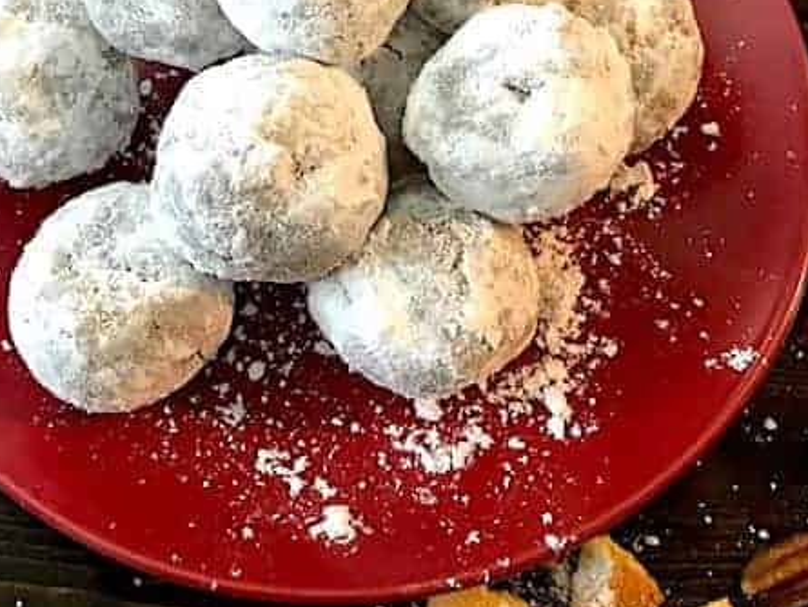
> Width across the powdered sugar coated ball at (431, 297), please. [centimetres]
3.8 cm.
> How far away does the red plate at (300, 393) sit from the point where this was shot? [centimetres]
46.2 cm.
